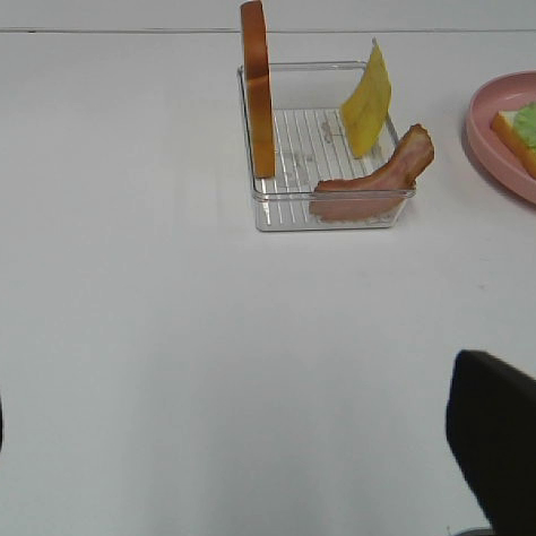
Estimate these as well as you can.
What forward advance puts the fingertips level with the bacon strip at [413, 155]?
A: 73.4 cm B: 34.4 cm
B
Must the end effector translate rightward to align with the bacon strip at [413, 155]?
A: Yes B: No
A
